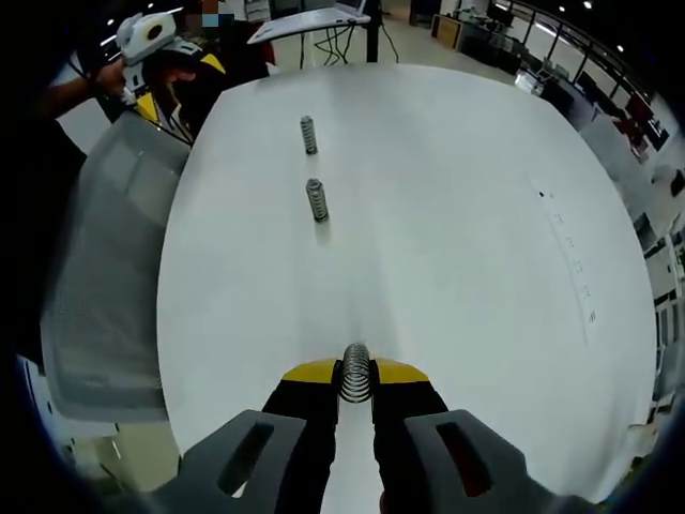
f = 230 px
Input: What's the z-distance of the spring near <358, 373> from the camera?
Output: Roughly 108 millimeters from the viewpoint.
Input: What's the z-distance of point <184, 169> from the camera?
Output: Roughly 287 millimeters from the viewpoint.
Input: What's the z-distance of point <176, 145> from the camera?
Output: Roughly 282 millimeters from the viewpoint.
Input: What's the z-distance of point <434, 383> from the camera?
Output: Roughly 179 millimeters from the viewpoint.
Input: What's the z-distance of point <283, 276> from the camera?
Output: Roughly 218 millimeters from the viewpoint.
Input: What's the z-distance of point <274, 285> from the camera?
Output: Roughly 215 millimeters from the viewpoint.
